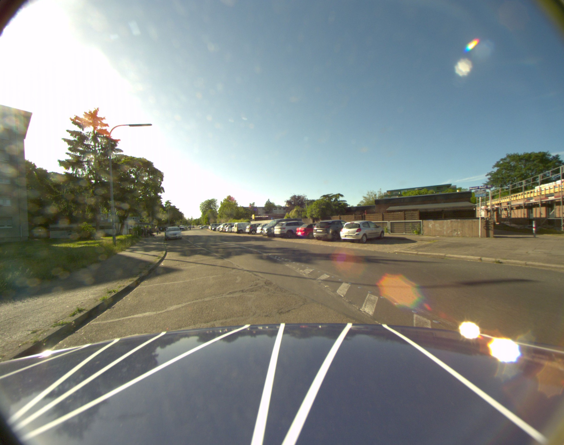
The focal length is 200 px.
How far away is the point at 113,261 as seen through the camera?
9.46 metres

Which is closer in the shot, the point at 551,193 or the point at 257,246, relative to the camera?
the point at 257,246

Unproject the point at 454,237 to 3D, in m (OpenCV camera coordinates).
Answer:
(11.60, 0.86, 13.39)

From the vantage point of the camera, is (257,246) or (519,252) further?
(257,246)

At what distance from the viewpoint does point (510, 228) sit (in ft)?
62.8

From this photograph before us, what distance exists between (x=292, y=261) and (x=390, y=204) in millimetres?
16566

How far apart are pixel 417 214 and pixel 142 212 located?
36.3 m

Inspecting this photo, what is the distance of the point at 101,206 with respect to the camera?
2682 cm

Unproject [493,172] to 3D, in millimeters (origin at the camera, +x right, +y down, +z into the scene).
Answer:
(58821, -14677, 55309)

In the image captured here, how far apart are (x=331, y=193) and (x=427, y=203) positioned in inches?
591

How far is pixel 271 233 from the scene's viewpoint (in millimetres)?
21267

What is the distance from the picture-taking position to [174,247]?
14.9m

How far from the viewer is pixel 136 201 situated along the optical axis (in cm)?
3194

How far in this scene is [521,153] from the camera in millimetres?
53873

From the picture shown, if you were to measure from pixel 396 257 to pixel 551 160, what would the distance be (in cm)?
7442

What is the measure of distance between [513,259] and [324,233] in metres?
9.60

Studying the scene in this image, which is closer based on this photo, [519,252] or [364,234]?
[519,252]

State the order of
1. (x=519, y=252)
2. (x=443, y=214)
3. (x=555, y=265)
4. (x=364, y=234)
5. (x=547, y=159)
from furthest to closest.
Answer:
1. (x=547, y=159)
2. (x=443, y=214)
3. (x=364, y=234)
4. (x=519, y=252)
5. (x=555, y=265)

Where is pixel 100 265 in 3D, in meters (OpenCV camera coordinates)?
(-7.71, 1.74, 8.38)

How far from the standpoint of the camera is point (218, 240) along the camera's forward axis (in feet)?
64.9

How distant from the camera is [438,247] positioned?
33.2 feet

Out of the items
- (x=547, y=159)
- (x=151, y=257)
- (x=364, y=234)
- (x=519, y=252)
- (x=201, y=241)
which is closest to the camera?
(x=519, y=252)

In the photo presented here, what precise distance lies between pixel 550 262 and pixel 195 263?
12.7 meters
